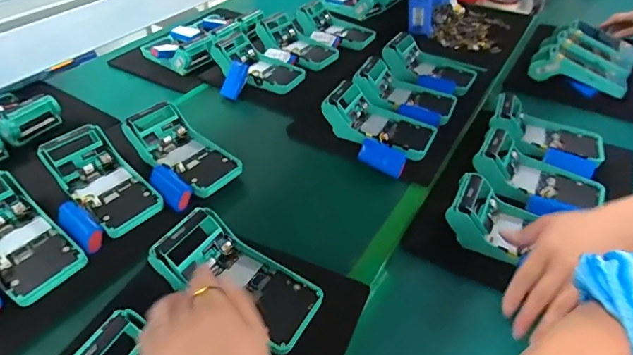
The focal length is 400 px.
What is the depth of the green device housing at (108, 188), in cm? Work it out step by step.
Edge pixels: (59, 135), (139, 225)
Physical size: about 15.5 cm
Size in pixels = sqrt((139 - 59)^2 + (225 - 135)^2) = 120 px
Depth = focal length * physical size / size in pixels = 400 * 15.5 / 120 = 51.7 cm
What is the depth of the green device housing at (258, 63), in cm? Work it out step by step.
Edge pixels: (213, 41), (293, 89)
Physical size: about 17.7 cm
Size in pixels = sqrt((293 - 213)^2 + (89 - 41)^2) = 93 px
Depth = focal length * physical size / size in pixels = 400 * 17.7 / 93 = 76.1 cm
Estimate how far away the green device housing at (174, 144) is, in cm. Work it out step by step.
Edge pixels: (136, 113), (223, 187)
Physical size: about 16.2 cm
Size in pixels = sqrt((223 - 136)^2 + (187 - 113)^2) = 114 px
Depth = focal length * physical size / size in pixels = 400 * 16.2 / 114 = 56.8 cm
